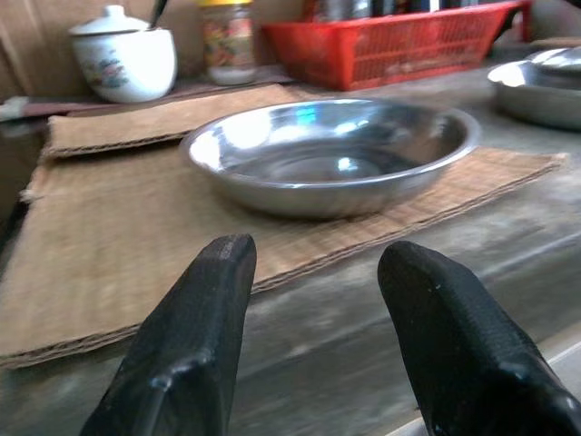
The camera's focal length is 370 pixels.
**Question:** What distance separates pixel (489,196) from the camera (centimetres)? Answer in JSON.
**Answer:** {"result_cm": 18.3}

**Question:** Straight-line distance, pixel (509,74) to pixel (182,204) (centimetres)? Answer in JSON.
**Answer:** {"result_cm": 32.3}

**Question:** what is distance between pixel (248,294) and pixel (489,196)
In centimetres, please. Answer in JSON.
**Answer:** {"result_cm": 14.2}

